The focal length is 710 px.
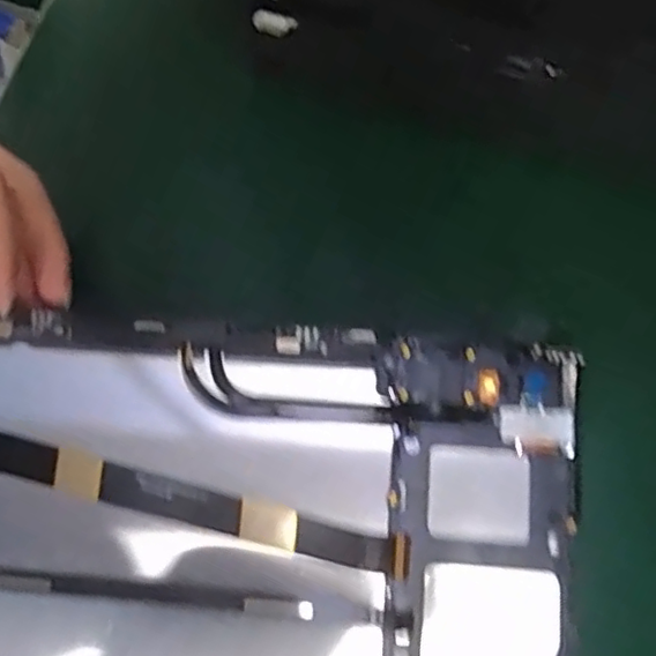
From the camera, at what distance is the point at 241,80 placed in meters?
0.28

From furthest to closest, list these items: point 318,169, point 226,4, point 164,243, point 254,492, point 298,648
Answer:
point 164,243, point 318,169, point 226,4, point 254,492, point 298,648

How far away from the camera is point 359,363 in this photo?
0.23 meters

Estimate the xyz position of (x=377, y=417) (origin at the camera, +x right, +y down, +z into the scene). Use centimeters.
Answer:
(1.6, 3.0, 23.0)

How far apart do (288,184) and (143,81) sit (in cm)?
6.6

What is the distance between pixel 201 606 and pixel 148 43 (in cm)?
20.2

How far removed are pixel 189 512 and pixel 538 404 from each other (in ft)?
0.38

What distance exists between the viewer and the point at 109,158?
0.31 m

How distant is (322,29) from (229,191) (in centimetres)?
7.7

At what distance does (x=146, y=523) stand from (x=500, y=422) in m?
0.12

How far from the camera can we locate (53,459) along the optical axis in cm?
22.4

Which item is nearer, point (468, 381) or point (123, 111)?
point (468, 381)

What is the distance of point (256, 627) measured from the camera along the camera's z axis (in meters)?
0.20

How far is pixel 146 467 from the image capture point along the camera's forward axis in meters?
0.22

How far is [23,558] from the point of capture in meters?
0.21

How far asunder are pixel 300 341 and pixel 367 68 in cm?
9.4

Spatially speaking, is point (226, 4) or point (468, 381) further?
point (226, 4)

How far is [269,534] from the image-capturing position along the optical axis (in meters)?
0.22

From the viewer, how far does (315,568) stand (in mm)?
212

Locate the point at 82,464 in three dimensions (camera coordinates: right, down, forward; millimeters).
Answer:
(-79, 44, 223)

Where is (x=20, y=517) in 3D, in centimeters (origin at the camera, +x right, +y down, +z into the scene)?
(-9.7, 6.0, 21.5)

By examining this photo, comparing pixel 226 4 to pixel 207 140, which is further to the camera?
pixel 207 140

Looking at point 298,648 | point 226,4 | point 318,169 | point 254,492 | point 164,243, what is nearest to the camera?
point 298,648
